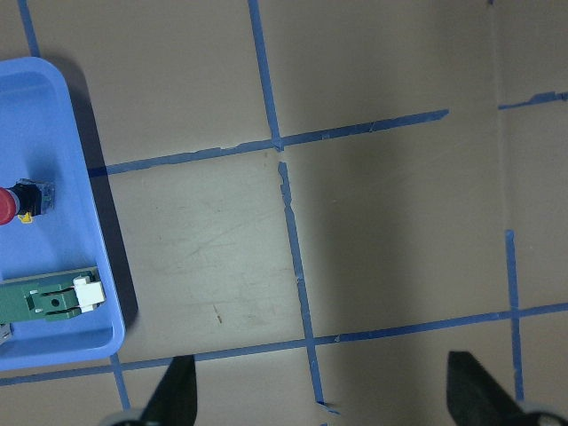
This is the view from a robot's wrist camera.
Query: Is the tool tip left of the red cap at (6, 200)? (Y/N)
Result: N
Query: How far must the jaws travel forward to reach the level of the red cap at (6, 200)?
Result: 23.7 centimeters
